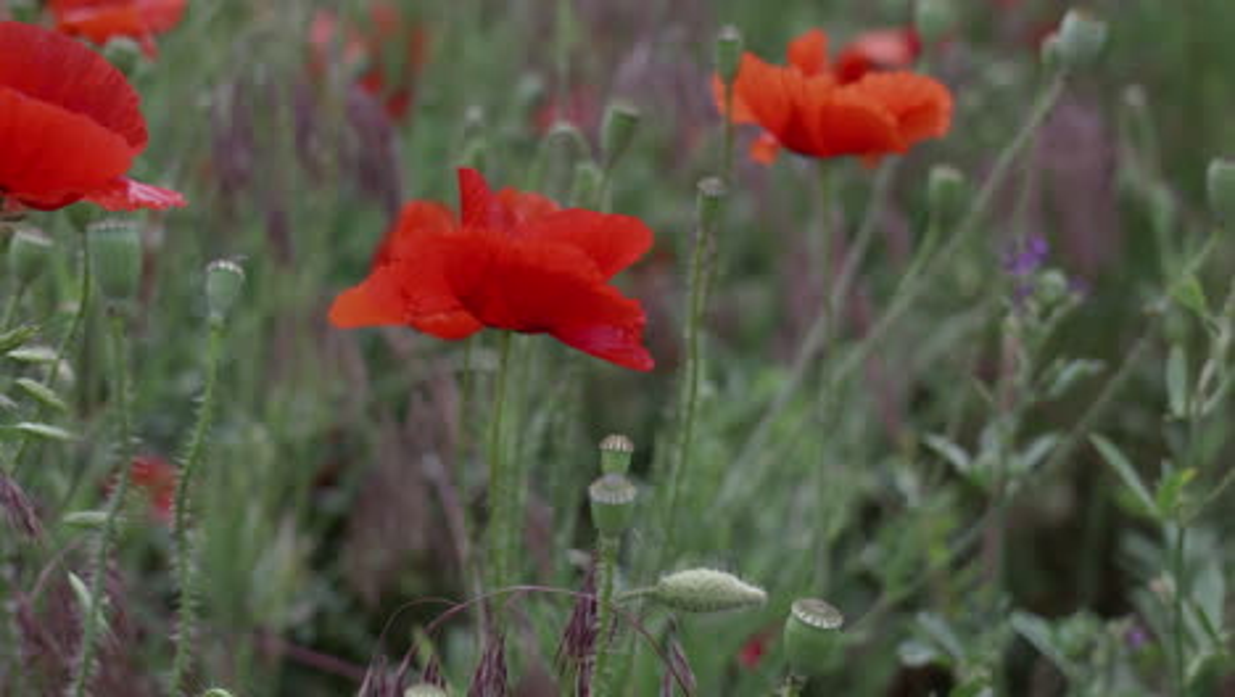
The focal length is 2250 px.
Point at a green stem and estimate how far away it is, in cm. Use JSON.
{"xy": [500, 484], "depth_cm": 52.4}
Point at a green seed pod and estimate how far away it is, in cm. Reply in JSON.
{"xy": [705, 592], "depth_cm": 43.5}
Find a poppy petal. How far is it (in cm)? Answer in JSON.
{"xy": [595, 236], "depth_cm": 47.4}
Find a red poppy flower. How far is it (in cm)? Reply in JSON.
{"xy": [505, 273], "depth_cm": 45.9}
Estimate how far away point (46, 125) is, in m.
0.437
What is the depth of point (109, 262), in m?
0.452
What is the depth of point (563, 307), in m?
0.465
